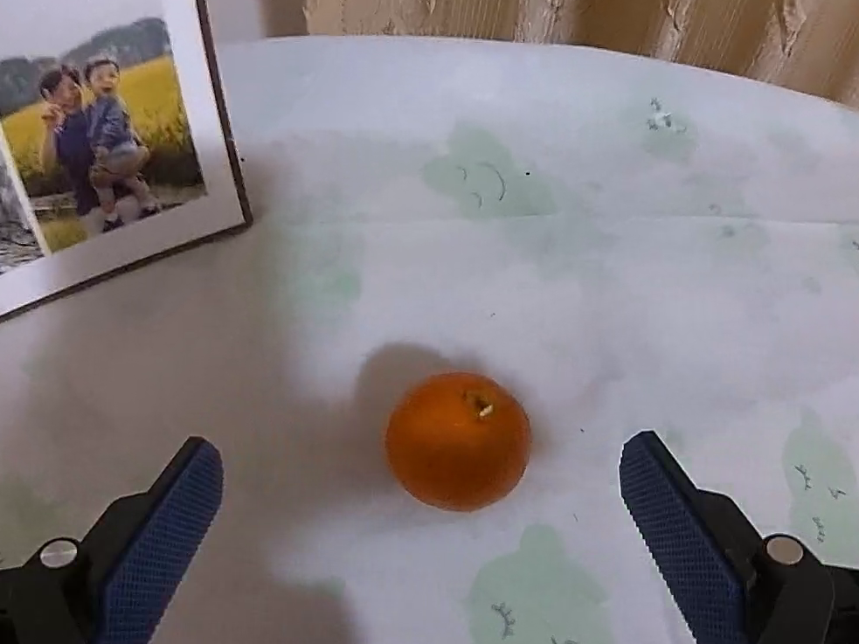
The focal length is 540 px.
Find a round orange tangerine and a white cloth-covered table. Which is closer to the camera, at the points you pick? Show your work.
Round orange tangerine: pixel (457, 439), depth ~ 13.0 cm
White cloth-covered table: pixel (689, 273), depth ~ 20.8 cm
Comparison: 13.0 < 20.8
Closer: round orange tangerine
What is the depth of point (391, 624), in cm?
12.5
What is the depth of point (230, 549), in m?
0.13
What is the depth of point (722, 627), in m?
0.06
